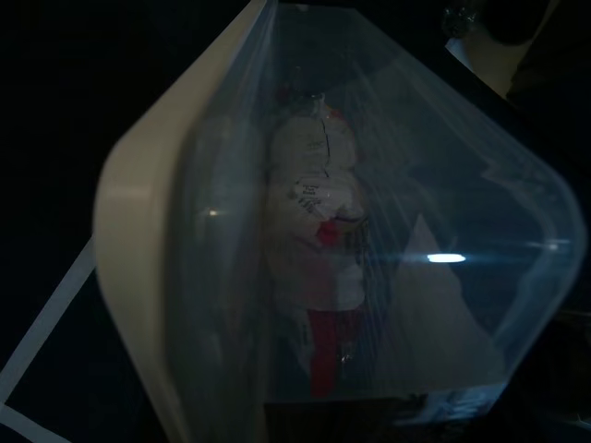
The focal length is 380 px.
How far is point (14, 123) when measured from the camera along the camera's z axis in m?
0.523

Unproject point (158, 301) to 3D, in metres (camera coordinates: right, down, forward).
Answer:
(-0.029, 0.017, 0.078)

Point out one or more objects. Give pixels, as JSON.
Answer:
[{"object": "clear plastic tub", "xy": [369, 232]}]

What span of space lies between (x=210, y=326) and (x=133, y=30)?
54.9cm

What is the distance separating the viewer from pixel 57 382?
54.2 centimetres

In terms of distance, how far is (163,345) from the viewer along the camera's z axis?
0.265 feet

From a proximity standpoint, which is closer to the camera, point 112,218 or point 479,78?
point 112,218

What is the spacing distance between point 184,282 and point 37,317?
0.578 meters

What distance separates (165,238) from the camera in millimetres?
78

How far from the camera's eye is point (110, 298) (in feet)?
0.256

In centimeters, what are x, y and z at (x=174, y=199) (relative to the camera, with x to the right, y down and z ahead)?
(-2.7, -0.4, 8.0)

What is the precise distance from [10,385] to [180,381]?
2.018ft

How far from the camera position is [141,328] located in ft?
0.258

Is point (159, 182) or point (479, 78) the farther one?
point (479, 78)

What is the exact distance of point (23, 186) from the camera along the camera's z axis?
0.530 metres

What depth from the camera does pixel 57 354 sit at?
542 millimetres

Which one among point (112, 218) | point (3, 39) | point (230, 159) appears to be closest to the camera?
point (112, 218)

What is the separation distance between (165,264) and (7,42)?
63.0cm
